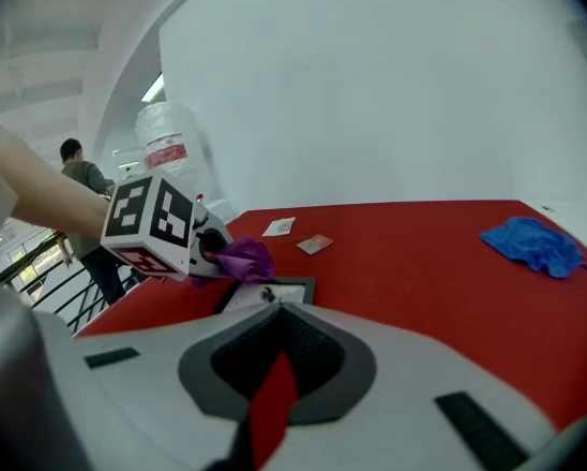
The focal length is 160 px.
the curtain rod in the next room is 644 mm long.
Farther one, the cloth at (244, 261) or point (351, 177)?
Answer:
point (351, 177)
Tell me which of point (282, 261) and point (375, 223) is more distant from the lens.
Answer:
point (375, 223)
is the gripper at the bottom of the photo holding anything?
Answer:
no, nothing can be seen held in its jaws.
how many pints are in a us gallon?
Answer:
there are 8 pints in a us gallon.
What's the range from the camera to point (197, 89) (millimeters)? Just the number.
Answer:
531
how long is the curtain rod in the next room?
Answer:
the curtain rod is 644 mm long.
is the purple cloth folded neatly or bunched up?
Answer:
it's bunched up.
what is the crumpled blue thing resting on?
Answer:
it's resting on the red tabletop.
